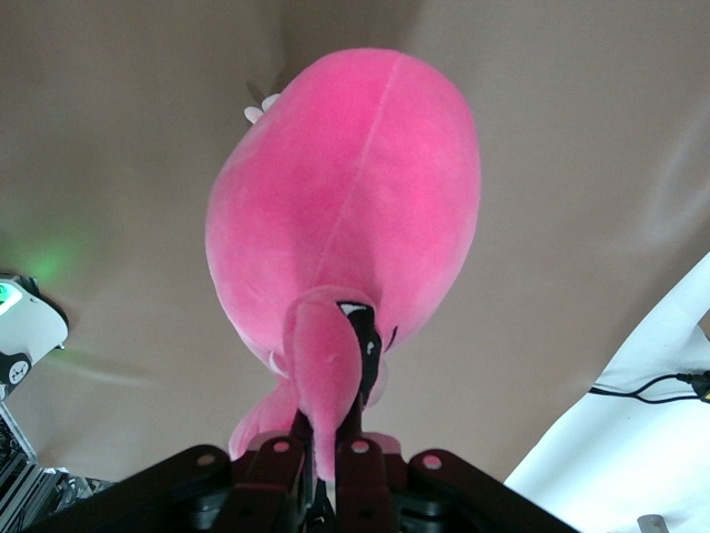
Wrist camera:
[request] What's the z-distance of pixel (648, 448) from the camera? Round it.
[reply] The distance between the lens and pixel (648, 448) is 35 inches.
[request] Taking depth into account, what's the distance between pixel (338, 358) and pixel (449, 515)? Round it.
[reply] The direct distance between pixel (338, 358) and pixel (449, 515) works out to 2 inches.
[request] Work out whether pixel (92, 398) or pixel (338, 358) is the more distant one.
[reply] Between pixel (92, 398) and pixel (338, 358), the greater distance from the camera belongs to pixel (92, 398).
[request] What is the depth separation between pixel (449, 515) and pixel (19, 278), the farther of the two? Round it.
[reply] The range offset of pixel (19, 278) beyond pixel (449, 515) is 24 inches.
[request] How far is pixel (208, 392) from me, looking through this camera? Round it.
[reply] From the lens, pixel (208, 392) is about 35 inches away.
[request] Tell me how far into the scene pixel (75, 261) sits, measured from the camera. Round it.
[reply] Looking through the camera, pixel (75, 261) is about 27 inches away.
